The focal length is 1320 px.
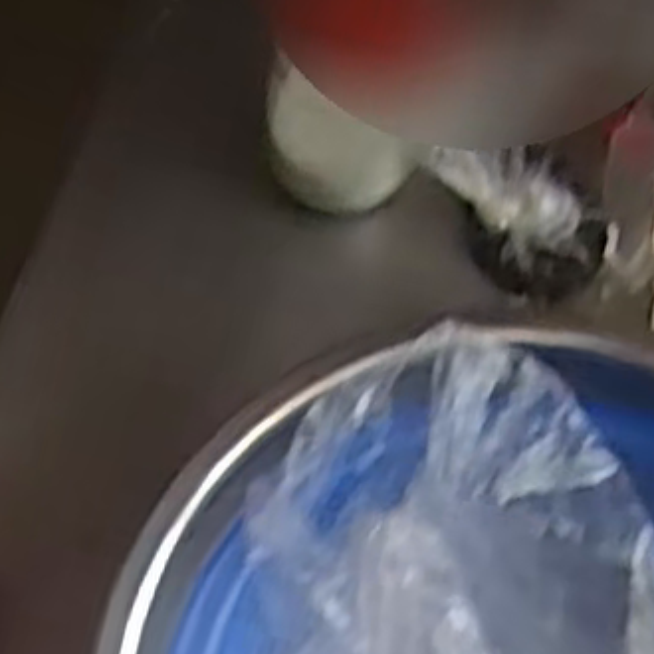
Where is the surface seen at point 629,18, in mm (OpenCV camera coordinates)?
(135, -138, 609)

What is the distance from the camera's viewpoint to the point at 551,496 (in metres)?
0.51

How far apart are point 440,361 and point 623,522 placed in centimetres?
9.5

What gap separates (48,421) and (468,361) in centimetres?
24.2

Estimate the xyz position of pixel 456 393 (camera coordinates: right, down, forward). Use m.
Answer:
(0.049, 0.026, 0.514)

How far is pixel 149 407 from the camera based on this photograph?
2.158 feet

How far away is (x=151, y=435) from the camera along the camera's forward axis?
0.66 m

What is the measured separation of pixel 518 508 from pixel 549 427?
34 mm

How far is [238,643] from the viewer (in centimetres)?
55.8

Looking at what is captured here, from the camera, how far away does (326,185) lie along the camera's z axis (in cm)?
67.6

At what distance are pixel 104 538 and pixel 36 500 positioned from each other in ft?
0.13

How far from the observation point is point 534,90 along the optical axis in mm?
689

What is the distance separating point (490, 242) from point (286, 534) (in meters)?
0.25

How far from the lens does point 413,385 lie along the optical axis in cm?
54.1

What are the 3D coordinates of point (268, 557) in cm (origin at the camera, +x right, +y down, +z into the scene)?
(-2.3, 9.1, 52.0)

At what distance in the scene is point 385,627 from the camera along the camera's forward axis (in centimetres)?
47.0

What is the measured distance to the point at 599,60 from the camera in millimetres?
636

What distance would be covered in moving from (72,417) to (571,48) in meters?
0.30
